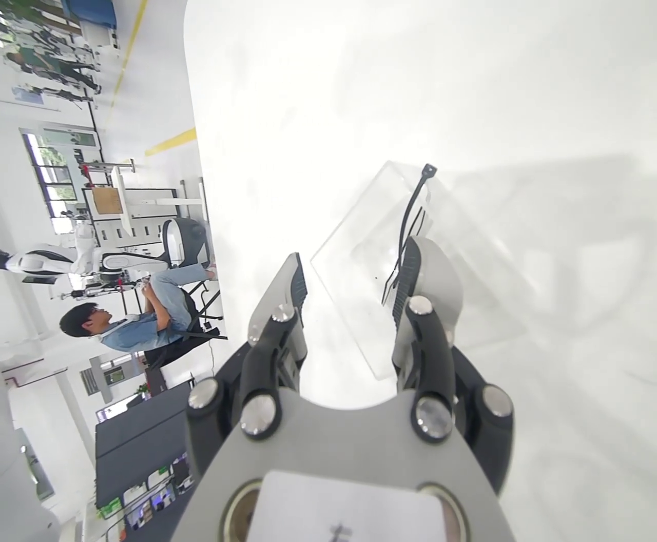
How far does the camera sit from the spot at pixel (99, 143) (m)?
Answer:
It's roughly 4.875 metres from the lens.
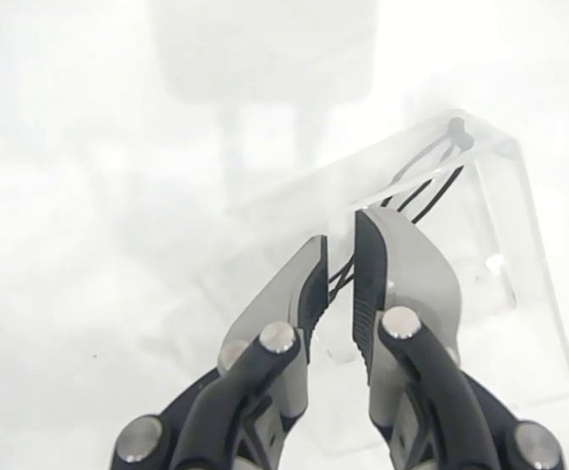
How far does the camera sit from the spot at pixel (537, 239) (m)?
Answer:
It's roughly 0.136 metres from the lens.
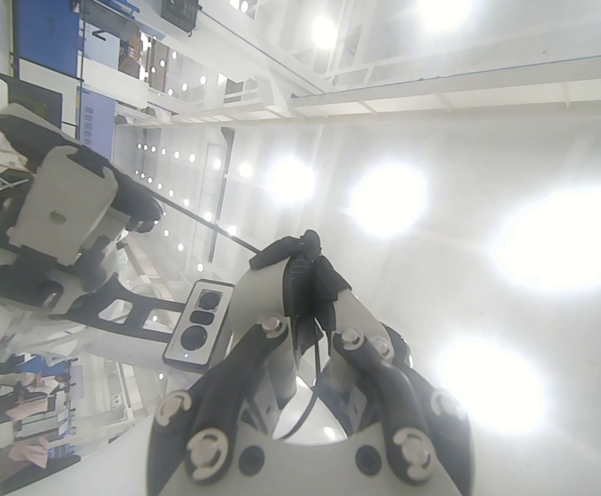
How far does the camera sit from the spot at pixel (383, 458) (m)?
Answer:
It's roughly 0.055 metres from the lens.
